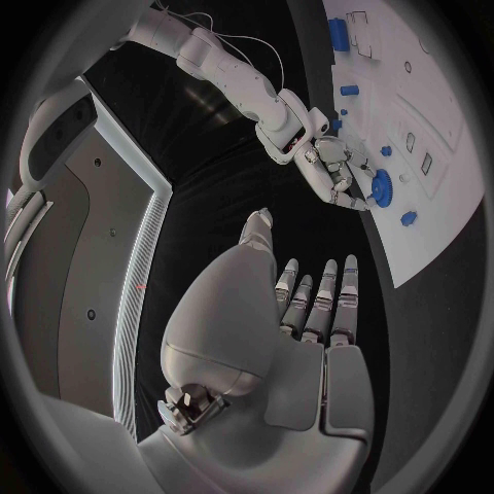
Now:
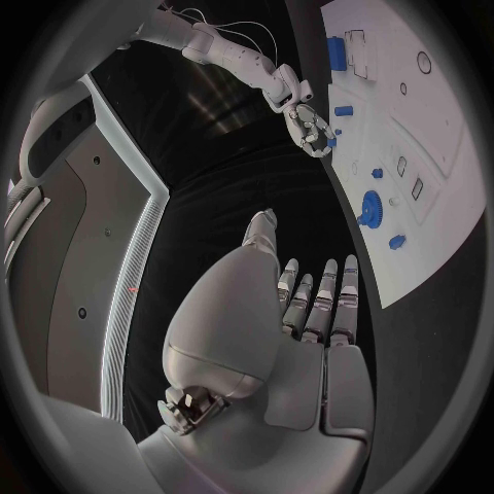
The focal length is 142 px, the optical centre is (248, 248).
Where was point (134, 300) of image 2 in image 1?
[142, 297]
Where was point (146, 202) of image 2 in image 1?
[149, 199]
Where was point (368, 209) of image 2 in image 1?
[378, 187]
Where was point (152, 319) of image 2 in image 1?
[161, 314]
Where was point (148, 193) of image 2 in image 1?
[151, 191]
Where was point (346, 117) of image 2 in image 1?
[351, 97]
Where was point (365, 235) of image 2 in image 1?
[376, 215]
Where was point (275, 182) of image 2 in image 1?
[279, 169]
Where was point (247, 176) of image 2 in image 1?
[250, 165]
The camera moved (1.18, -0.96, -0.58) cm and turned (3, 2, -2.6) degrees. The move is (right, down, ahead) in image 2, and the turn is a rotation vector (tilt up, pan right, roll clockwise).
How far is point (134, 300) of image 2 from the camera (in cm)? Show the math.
Match in image 1: (142, 297)
Lens distortion: too large to triangulate
Estimated depth ≈ 107.3 cm
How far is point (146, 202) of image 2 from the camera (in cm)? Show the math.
Match in image 1: (149, 199)
Lens distortion: too large to triangulate
Estimated depth ≈ 135.9 cm
